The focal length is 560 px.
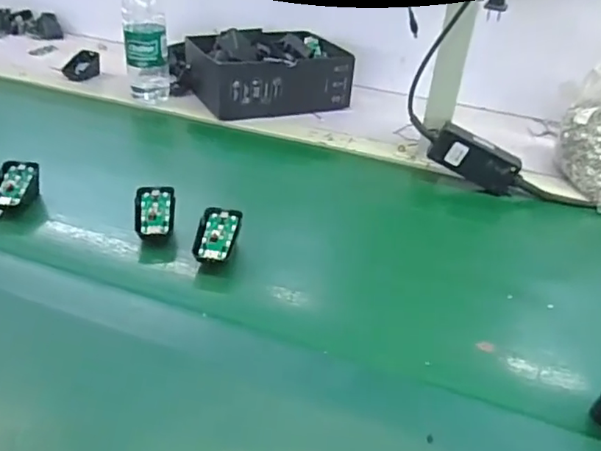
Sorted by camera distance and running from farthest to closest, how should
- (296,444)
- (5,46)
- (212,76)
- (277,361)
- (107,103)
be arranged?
(5,46) → (107,103) → (212,76) → (277,361) → (296,444)

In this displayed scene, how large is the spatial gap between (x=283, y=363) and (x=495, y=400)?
17.9cm

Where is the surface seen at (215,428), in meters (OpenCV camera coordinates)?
(-0.067, 0.160, 0.443)

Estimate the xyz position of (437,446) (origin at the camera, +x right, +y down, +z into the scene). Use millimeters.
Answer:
(103, 166, 428)

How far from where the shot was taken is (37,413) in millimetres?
427

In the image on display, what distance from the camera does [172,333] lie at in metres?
0.519

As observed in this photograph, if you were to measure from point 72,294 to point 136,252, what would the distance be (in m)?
0.091

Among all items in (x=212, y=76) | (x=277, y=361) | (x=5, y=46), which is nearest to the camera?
(x=277, y=361)

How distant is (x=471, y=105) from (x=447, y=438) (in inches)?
31.11

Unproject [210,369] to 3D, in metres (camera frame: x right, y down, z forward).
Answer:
(-0.078, 0.125, 0.489)

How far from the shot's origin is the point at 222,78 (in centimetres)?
86.2

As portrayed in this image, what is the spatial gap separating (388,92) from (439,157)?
29.8 cm

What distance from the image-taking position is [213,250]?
581 mm

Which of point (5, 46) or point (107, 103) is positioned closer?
point (107, 103)

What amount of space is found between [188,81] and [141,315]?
22.71 inches

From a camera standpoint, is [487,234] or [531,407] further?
[487,234]

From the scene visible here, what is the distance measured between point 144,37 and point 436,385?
2.277 ft

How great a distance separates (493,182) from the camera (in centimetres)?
76.6

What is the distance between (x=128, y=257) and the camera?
1.993 ft

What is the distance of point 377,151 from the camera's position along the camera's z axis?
840 mm

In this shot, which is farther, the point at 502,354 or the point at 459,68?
the point at 459,68

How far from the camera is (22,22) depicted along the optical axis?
1.232m

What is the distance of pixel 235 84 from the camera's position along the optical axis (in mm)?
872
